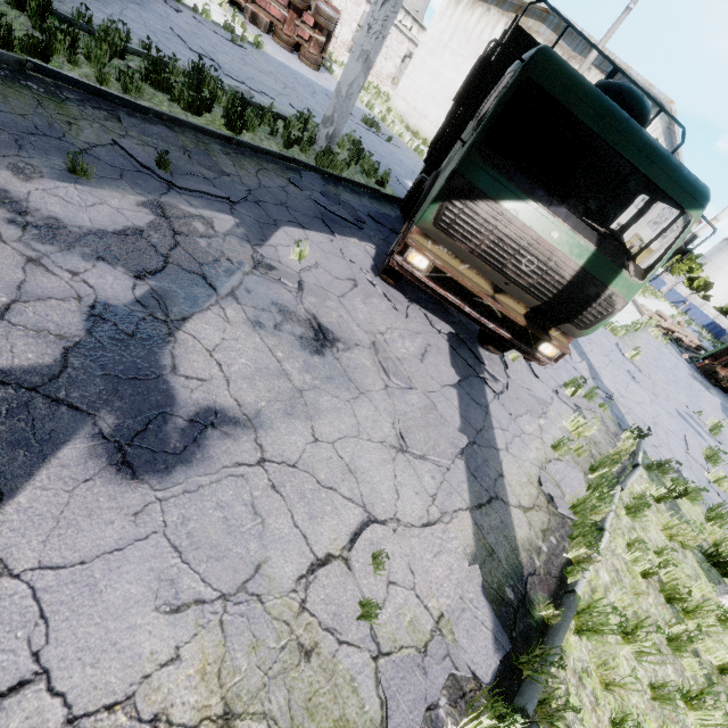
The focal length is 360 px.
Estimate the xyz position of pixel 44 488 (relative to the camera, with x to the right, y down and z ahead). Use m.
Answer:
(-1.90, 0.74, 2.17)

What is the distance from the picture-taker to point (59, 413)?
2.48m

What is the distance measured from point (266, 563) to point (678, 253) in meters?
6.25

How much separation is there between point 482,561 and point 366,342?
2.91m

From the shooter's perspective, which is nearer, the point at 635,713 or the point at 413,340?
the point at 635,713

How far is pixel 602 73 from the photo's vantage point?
18.9 m

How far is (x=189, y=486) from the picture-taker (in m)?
2.61

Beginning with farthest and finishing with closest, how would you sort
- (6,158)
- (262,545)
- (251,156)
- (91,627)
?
1. (251,156)
2. (6,158)
3. (262,545)
4. (91,627)

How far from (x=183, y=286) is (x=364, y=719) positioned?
3964 millimetres

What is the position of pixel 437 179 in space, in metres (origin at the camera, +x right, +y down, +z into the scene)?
(1.09, -2.74, 5.40)

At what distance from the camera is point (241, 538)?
2559 mm

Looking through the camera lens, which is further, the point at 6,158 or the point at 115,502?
the point at 6,158

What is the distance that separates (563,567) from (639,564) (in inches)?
60.6

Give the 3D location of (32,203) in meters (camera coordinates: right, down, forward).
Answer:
(-3.25, -1.58, 3.57)

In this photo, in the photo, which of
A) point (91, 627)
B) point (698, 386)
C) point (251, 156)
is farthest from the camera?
point (698, 386)

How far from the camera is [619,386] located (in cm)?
1058

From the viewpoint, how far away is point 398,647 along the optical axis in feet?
8.62

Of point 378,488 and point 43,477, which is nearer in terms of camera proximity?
point 43,477

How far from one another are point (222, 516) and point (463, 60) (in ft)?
100

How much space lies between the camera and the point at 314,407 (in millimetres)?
3740

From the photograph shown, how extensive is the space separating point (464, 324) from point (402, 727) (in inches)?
246

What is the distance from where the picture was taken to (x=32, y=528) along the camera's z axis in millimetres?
2027

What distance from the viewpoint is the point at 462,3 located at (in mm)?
23312
